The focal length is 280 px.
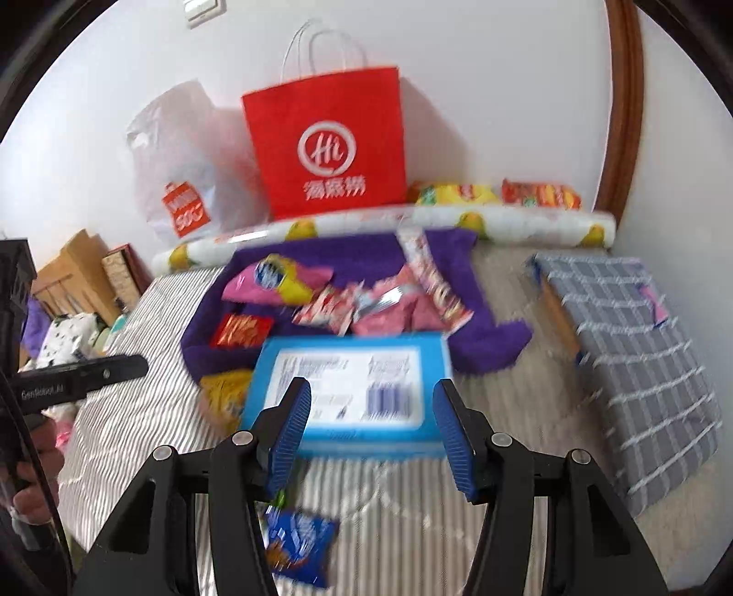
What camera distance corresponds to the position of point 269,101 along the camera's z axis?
29.6 cm

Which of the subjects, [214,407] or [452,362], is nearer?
[214,407]

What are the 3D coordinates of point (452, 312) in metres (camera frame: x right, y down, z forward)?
(0.084, 0.001, 0.287)

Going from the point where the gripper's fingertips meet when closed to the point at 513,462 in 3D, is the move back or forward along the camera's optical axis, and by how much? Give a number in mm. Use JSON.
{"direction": "back", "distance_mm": 66}

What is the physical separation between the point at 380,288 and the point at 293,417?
198 mm

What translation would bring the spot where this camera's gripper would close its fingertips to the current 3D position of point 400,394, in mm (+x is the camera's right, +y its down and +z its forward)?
(18, 20, 60)

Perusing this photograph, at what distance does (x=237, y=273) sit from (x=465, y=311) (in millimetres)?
305

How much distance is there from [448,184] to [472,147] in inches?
3.56

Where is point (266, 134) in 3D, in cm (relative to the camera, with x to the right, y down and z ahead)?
(-15.7, -26.2, 33.5)

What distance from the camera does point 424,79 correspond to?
352mm

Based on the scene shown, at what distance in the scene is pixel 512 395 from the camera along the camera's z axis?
9.30 inches

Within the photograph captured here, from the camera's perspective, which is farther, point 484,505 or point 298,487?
point 298,487

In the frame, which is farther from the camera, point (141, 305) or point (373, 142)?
point (141, 305)

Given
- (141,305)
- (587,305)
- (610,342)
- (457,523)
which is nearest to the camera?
(457,523)

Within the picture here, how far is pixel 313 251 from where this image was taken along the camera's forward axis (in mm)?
400

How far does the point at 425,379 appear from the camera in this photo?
19.5 centimetres

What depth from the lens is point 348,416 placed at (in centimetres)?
18.1

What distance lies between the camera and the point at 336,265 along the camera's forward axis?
396mm

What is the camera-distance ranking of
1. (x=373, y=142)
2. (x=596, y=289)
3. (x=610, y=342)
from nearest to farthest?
(x=610, y=342), (x=596, y=289), (x=373, y=142)

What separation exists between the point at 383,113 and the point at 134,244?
773 mm

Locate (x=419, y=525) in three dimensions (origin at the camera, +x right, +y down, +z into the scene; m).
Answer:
(0.036, 0.160, 0.166)

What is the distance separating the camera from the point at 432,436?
16.9 centimetres

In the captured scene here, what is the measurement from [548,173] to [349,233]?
1.438ft

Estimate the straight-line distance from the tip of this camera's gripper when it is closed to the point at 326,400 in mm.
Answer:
74

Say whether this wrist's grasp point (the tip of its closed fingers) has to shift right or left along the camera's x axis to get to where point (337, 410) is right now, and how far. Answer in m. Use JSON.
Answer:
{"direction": "left", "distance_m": 0.025}

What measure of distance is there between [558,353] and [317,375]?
0.253 m

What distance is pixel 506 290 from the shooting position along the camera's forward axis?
1.118 feet
